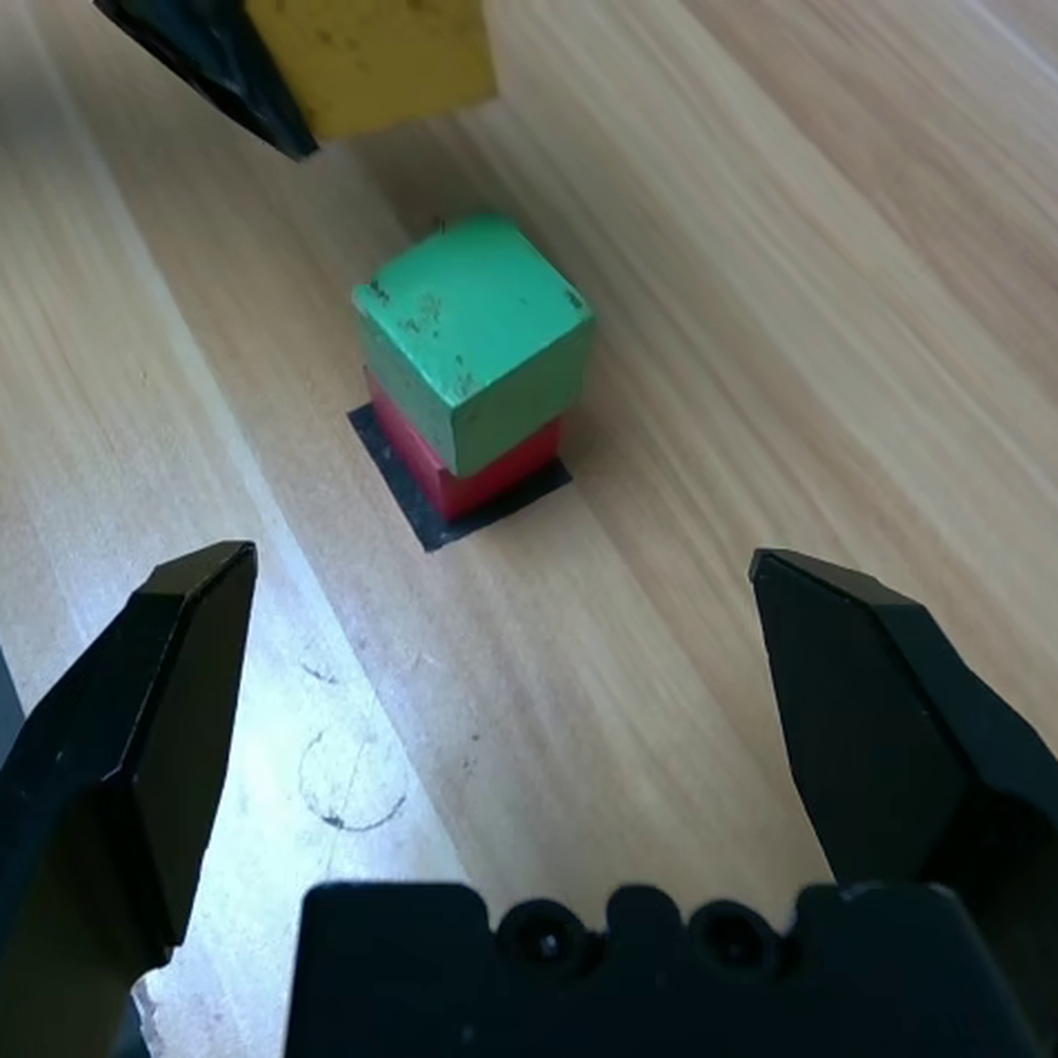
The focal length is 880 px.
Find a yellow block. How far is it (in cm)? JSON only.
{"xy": [365, 65], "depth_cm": 15.4}
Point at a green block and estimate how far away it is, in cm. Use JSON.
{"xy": [478, 332], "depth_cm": 19.6}
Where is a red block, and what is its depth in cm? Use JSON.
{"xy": [454, 494], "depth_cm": 24.2}
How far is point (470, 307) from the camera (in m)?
0.20
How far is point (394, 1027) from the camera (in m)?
0.06
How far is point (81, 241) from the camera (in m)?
0.31
